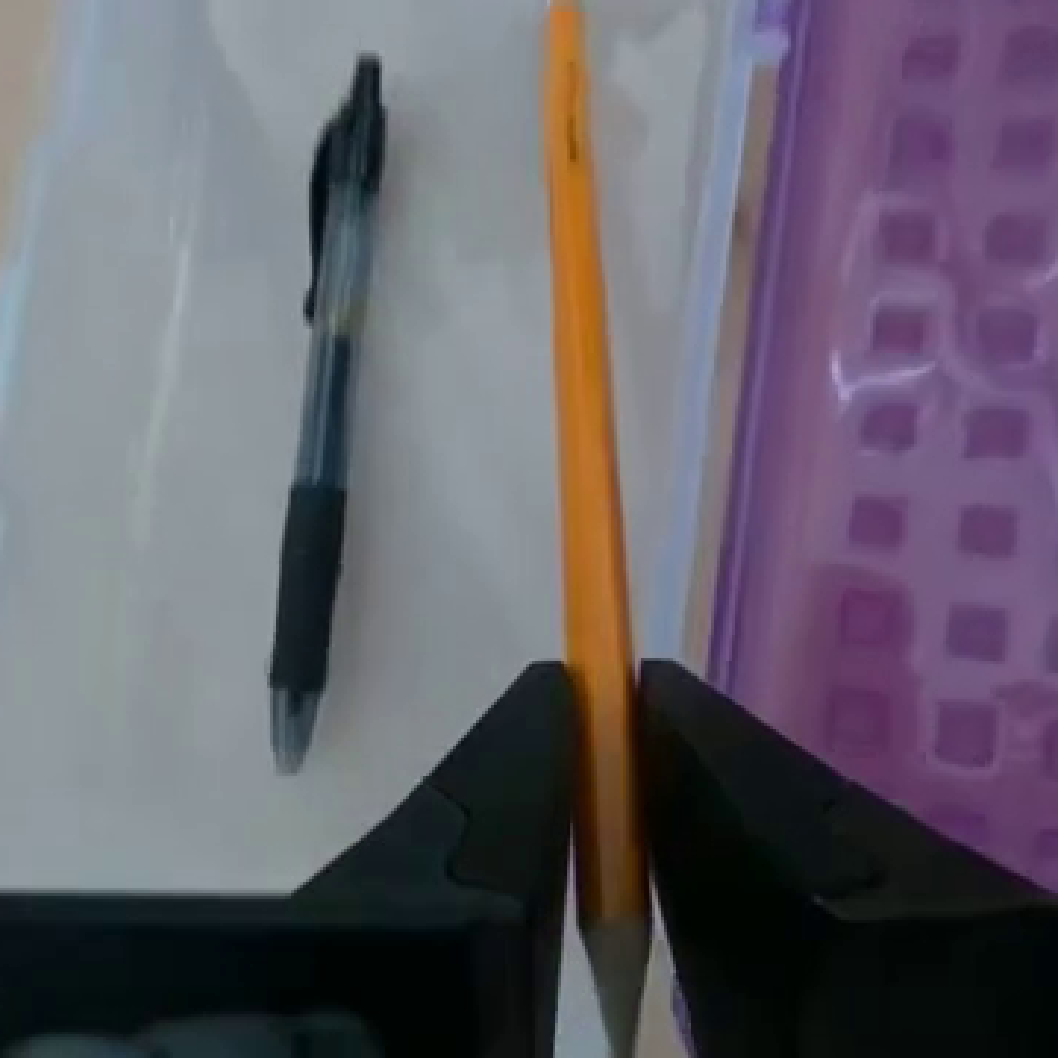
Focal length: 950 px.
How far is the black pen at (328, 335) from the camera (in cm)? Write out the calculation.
Actual size: about 14.0 cm
Opposite edges: (282, 771), (357, 67)
Apparent size = sqrt((357 - 282)^2 + (771 - 67)^2) = 708 px
Depth = focal length * actual size / apparent size = 950 * 14.0 / 708 = 18.8 cm
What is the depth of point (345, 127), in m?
0.19
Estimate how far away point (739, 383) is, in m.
0.17
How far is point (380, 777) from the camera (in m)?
0.18
